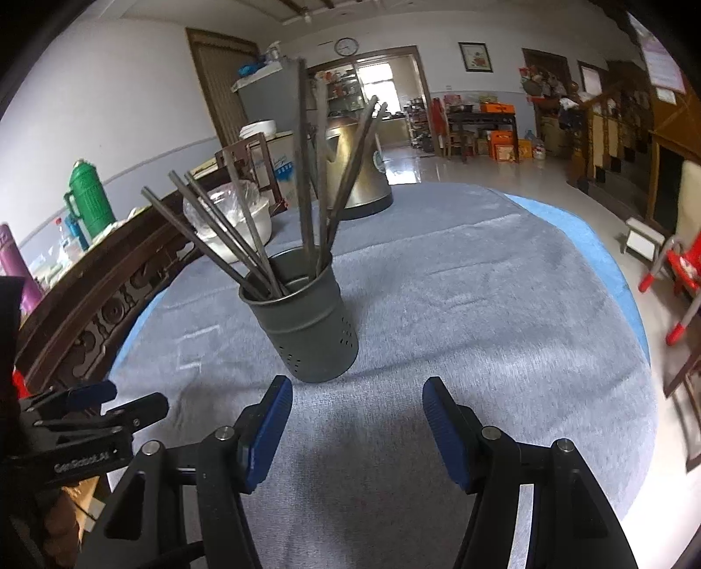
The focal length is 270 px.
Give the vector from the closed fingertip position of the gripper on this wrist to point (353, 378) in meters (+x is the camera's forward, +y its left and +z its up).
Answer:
(0.105, 0.002, -0.026)

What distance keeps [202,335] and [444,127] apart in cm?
434.0

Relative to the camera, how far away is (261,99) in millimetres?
2096

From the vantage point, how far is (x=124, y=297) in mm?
444

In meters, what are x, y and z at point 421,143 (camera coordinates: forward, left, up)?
(3.941, -1.156, 2.871)

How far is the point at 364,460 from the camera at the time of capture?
17.5 centimetres

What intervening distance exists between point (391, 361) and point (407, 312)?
6.7cm

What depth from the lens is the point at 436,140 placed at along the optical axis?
3561mm

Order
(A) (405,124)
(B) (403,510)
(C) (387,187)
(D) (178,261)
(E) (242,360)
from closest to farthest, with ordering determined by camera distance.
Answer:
(B) (403,510), (E) (242,360), (C) (387,187), (D) (178,261), (A) (405,124)

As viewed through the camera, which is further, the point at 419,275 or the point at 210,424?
the point at 419,275

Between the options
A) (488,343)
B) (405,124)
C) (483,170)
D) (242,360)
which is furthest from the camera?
(405,124)

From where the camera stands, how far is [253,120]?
7.425 feet

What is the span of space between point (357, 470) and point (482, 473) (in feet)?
0.42

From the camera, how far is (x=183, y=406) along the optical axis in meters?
0.25

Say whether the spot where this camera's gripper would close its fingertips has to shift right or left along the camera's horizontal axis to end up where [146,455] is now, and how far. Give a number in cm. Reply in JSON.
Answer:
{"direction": "left", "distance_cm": 7.1}

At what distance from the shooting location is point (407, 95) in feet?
11.04

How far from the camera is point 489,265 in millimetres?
311

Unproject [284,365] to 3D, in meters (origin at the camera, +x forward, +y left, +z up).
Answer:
(0.268, 0.072, -0.058)

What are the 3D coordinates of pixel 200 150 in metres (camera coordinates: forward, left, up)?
(1.735, 1.312, 1.351)

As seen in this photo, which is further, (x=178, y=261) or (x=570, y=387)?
(x=178, y=261)

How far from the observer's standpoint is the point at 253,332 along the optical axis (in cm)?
32.5

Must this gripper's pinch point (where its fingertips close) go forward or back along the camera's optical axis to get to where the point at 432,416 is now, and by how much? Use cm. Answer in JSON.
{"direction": "back", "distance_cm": 2.2}

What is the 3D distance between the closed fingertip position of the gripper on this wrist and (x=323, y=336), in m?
0.09

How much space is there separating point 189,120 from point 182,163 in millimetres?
473

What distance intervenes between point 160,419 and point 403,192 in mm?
644

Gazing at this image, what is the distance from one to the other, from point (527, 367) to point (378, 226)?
1.198ft

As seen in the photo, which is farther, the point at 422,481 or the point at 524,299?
the point at 524,299
